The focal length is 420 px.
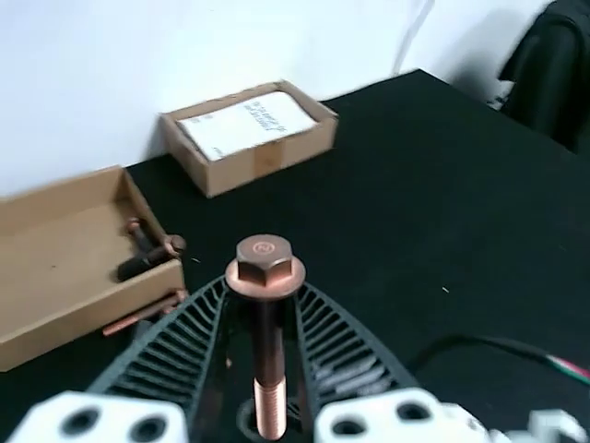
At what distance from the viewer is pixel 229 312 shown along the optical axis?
0.384 ft

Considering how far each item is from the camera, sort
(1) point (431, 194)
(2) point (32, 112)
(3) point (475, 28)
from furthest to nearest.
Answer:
1. (3) point (475, 28)
2. (1) point (431, 194)
3. (2) point (32, 112)

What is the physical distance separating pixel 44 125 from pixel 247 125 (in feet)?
0.693

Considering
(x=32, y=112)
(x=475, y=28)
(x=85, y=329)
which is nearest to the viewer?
(x=85, y=329)

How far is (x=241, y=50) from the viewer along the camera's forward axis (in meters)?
0.503

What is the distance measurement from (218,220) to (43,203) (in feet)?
0.555

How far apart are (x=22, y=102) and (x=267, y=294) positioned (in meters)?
0.395

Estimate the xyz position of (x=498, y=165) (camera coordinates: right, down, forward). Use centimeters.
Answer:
(26.8, -7.4, 55.4)

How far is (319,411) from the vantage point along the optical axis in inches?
3.08

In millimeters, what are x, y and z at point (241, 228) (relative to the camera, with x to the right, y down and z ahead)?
(-58, 7, 442)

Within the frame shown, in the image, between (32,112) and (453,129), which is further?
(453,129)

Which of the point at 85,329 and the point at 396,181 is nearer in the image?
the point at 85,329

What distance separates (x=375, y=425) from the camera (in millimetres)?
71

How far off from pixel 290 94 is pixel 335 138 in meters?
0.084

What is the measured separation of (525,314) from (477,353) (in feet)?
0.235

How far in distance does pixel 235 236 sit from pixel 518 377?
0.287 metres

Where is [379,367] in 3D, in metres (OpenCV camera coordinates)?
(0.018, 0.031, 0.088)

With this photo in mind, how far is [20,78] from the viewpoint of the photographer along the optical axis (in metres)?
0.379

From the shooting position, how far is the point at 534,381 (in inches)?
13.74

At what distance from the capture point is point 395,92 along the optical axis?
669mm

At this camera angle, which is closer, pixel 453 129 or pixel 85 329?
pixel 85 329

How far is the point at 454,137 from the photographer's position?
59.3 centimetres

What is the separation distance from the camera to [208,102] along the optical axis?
51.5 cm
